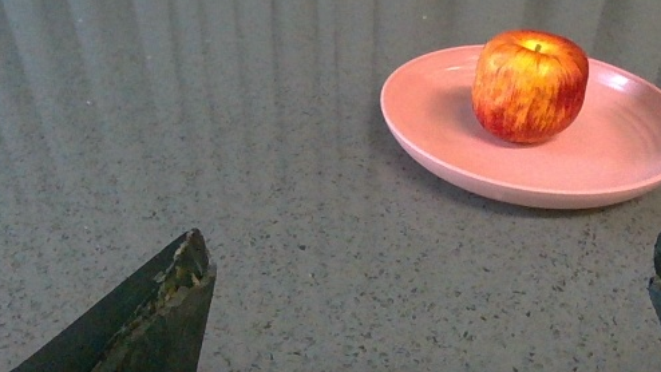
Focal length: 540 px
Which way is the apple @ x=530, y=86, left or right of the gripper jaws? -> right
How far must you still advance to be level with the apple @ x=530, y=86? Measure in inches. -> 7.8 in
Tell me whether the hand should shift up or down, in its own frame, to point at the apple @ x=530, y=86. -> down
